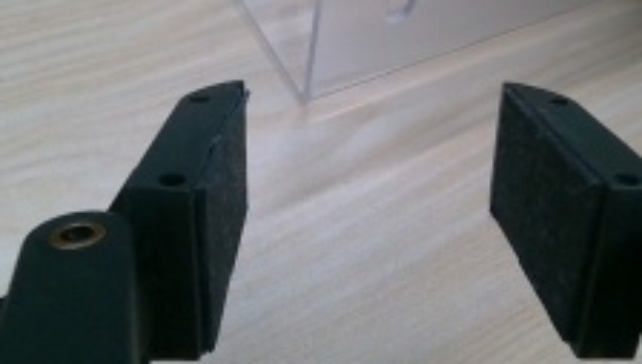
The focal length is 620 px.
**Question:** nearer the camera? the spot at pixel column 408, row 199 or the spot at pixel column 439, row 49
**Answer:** Depth-wise, of the spot at pixel column 408, row 199 and the spot at pixel column 439, row 49, the nearer is the spot at pixel column 408, row 199.

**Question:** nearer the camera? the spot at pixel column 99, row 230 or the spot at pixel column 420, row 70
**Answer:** Depth-wise, of the spot at pixel column 99, row 230 and the spot at pixel column 420, row 70, the nearer is the spot at pixel column 99, row 230.

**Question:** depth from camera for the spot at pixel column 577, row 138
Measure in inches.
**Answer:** The distance between the camera and the spot at pixel column 577, row 138 comes out to 3.5 inches.

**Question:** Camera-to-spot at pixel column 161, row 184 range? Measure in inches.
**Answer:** Measured from the camera, the spot at pixel column 161, row 184 is 3.2 inches away.

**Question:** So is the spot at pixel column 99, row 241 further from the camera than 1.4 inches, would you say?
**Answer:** yes

